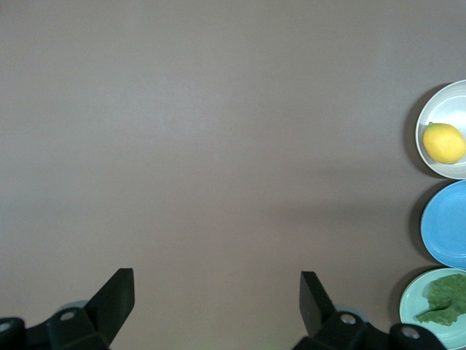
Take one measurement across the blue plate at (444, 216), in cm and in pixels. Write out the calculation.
Real size ≈ 16.4 cm
Opposite edges: (443, 189), (443, 263)
Size in the image = 263 - 189 = 74 px
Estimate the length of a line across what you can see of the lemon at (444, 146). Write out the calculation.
Real size ≈ 7.8 cm
Opposite edges: (444, 123), (444, 163)
Size in the image = 163 - 123 = 40 px
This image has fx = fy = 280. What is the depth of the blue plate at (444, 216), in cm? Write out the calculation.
Depth = focal length · real size / size in the image = 280 · 16.4 / 74 = 62.1 cm
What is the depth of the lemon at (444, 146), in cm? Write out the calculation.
Depth = focal length · real size / size in the image = 280 · 7.8 / 40 = 54.6 cm
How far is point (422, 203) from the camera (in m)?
0.612
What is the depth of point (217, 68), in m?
0.597
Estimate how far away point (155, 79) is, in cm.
60.8
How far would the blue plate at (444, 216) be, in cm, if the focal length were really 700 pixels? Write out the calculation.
Depth = focal length · real size / size in the image = 700 · 16.4 / 74 = 155.1 cm
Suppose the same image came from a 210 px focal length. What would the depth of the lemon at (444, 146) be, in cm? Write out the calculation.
Depth = focal length · real size / size in the image = 210 · 7.8 / 40 = 41.0 cm
